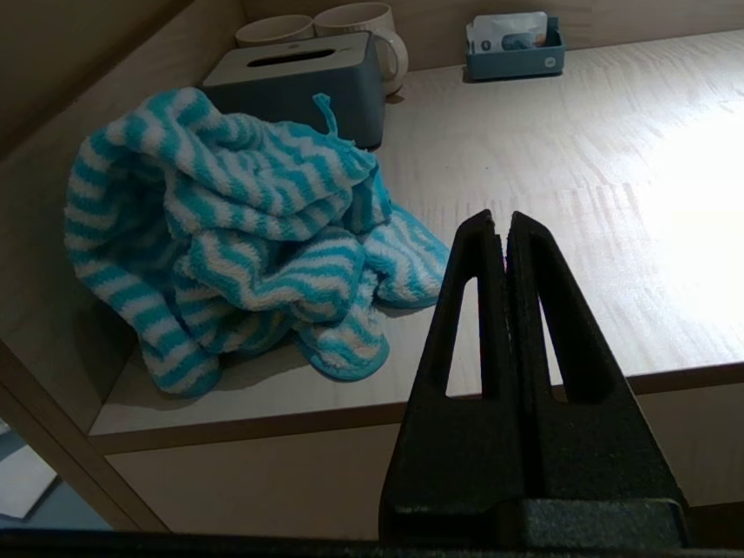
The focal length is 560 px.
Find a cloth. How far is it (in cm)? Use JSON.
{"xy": [242, 239], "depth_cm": 32.7}
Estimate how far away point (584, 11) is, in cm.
70.1
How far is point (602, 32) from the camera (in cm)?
71.9
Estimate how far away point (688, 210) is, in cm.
43.6
